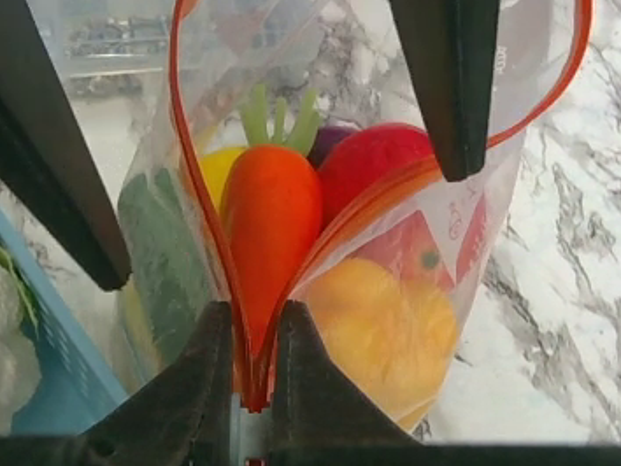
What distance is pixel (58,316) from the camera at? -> 0.269 meters.
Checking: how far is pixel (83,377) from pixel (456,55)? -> 0.238 meters.
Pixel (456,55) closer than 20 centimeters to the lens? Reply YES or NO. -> YES.
